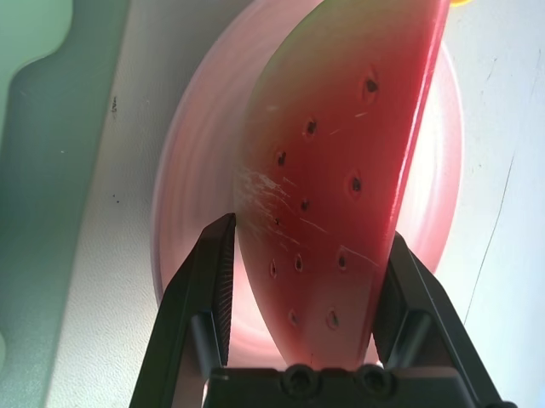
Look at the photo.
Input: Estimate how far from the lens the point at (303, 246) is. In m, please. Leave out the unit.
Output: 0.107
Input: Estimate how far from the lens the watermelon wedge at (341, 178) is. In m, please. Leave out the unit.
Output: 0.095
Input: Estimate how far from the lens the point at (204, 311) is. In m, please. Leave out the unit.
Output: 0.086
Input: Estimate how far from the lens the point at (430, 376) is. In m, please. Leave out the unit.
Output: 0.062
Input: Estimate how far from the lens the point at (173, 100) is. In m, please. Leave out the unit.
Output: 0.123
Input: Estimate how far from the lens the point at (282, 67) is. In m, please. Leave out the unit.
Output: 0.106
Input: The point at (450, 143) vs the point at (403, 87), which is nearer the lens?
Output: point at (403, 87)
